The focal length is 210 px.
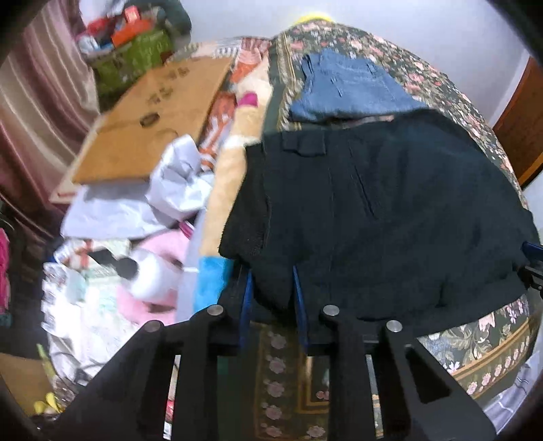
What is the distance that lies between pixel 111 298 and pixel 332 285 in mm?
396

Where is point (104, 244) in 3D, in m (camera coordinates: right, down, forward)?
(-0.367, 0.055, 0.344)

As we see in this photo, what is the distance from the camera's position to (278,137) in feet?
0.68

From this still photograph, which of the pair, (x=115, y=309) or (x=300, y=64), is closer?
(x=115, y=309)

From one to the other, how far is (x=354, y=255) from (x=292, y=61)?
52.3 centimetres

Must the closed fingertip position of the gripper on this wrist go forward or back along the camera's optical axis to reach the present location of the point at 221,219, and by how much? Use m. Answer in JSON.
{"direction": "forward", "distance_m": 0.066}

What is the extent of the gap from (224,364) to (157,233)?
301 millimetres

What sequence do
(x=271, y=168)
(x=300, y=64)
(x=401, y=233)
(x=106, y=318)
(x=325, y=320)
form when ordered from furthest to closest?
(x=300, y=64) > (x=106, y=318) > (x=271, y=168) > (x=401, y=233) > (x=325, y=320)

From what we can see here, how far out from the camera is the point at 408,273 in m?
0.12

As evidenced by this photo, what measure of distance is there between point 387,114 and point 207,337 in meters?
0.35

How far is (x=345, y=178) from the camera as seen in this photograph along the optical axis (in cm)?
17.1

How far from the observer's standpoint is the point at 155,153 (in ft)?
1.07

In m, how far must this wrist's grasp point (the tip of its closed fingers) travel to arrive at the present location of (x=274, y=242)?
0.02

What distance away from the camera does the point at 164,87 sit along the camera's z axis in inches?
17.23

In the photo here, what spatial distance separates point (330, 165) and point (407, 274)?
0.12 metres

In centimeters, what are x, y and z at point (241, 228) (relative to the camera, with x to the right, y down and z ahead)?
(-2.3, 0.7, 15.4)

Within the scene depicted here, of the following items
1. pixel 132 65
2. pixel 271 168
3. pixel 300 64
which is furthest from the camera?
pixel 132 65

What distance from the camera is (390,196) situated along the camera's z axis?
6.03 inches

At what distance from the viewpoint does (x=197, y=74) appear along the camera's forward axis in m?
0.46

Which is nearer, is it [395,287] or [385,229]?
[395,287]

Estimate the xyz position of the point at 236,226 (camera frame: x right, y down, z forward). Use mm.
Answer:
(-27, 6, 157)

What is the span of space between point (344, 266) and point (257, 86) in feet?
1.22

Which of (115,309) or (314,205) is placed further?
(115,309)

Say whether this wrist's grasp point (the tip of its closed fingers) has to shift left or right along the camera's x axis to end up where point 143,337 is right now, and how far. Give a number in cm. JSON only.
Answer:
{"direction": "left", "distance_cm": 4.6}

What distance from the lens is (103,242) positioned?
0.35 metres

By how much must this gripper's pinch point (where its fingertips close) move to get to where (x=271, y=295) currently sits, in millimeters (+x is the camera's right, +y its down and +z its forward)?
(0, 12, -8)

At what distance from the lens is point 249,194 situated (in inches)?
6.94
